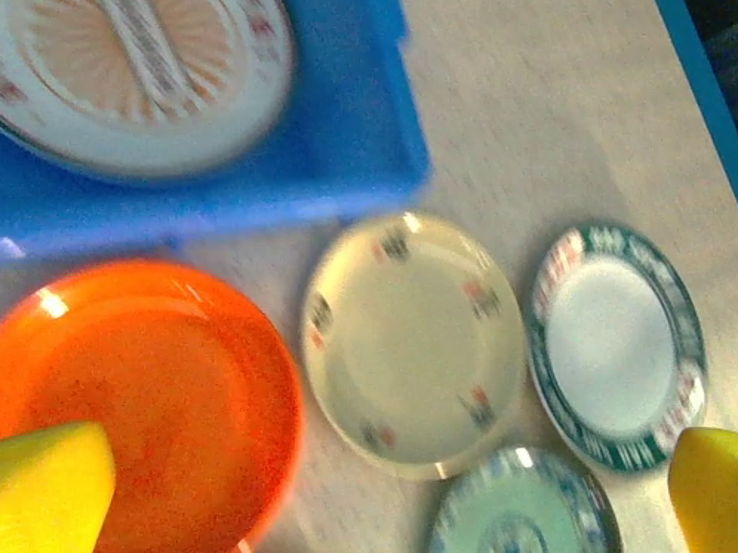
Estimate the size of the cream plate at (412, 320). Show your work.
True size ≈ 16.0 cm
Opposite edges: (373, 222), (456, 472)
Size in the image = √((456 − 373)² + (472 − 222)²) = 263 px
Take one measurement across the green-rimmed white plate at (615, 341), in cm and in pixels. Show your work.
True size ≈ 17.8 cm
Opposite edges: (605, 223), (627, 471)
Size in the image = √((627 − 605)² + (471 − 223)²) = 249 px
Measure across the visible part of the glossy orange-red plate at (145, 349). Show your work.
True size ≈ 15.5 cm
Opposite edges: (29, 297), (253, 548)
Size in the image = √((253 − 29)² + (548 − 297)²) = 336 px
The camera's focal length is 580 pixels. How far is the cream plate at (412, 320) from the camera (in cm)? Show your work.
Depth = focal length × true size ÷ size in the image = 580 × 16.0 ÷ 263 = 35.3 cm
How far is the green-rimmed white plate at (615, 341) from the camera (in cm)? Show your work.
Depth = focal length × true size ÷ size in the image = 580 × 17.8 ÷ 249 = 41.5 cm
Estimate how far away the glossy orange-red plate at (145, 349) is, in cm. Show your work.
Depth = focal length × true size ÷ size in the image = 580 × 15.5 ÷ 336 = 26.8 cm
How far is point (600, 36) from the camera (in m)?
0.519
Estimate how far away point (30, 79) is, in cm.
27.2
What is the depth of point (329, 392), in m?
0.320
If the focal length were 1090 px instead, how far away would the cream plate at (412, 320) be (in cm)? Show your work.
Depth = focal length × true size ÷ size in the image = 1090 × 16.0 ÷ 263 = 66.3 cm
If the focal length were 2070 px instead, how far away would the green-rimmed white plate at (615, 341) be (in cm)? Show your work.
Depth = focal length × true size ÷ size in the image = 2070 × 17.8 ÷ 249 = 148.0 cm
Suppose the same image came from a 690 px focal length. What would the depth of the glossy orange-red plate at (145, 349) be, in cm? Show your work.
Depth = focal length × true size ÷ size in the image = 690 × 15.5 ÷ 336 = 31.8 cm
